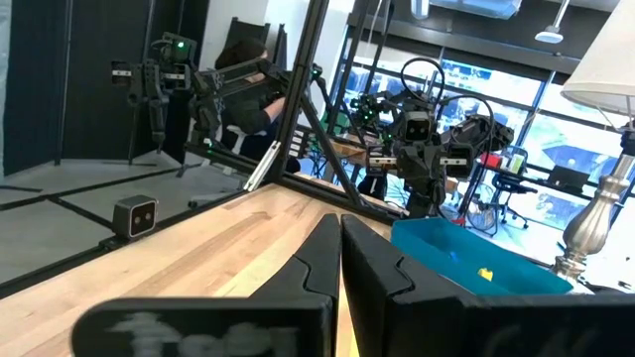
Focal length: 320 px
Which has the larger depth value, the spot at pixel column 90, row 205 or the spot at pixel column 44, row 240?

the spot at pixel column 90, row 205

closer to camera: the spot at pixel column 379, row 316 or the spot at pixel column 38, row 165?

the spot at pixel column 379, row 316

Of the spot at pixel column 53, row 59 and the spot at pixel column 327, row 63, which lies nearer to the camera?

the spot at pixel column 53, row 59

Find the distance between the spot at pixel column 524, row 195 and the camera. No need to be exact.

3.8 meters

